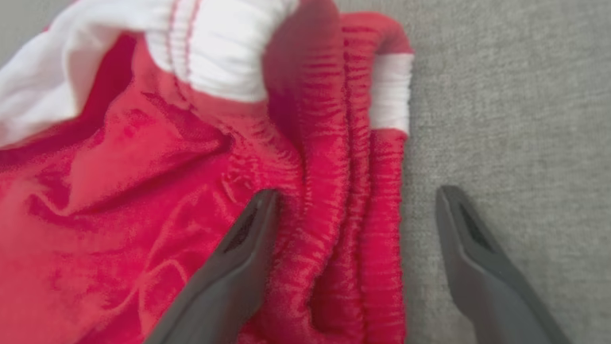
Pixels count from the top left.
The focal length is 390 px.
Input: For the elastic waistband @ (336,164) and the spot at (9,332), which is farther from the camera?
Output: The spot at (9,332).
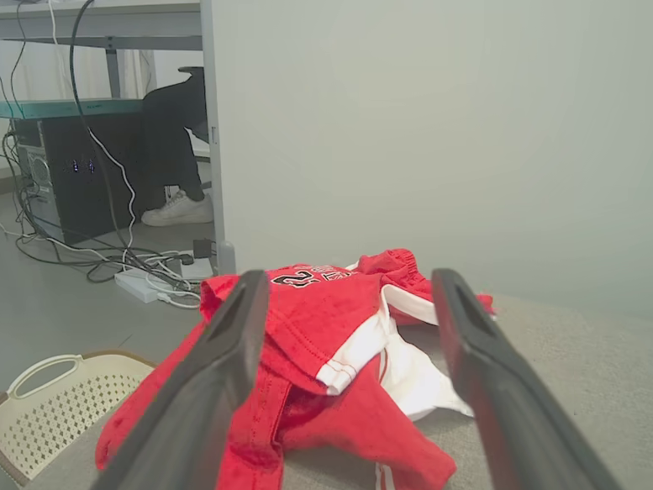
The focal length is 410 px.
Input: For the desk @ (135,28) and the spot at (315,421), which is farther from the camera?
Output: The desk @ (135,28).
